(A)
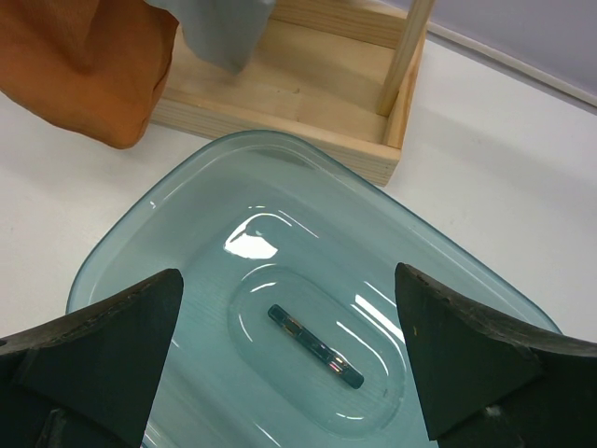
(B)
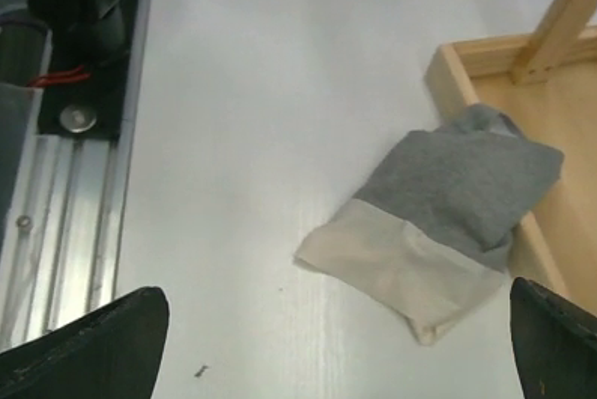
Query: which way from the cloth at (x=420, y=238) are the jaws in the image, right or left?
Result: left
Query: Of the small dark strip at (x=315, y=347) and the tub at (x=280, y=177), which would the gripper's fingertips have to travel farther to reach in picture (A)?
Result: the tub
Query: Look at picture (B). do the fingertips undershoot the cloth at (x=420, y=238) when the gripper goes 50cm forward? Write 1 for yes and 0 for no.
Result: 0
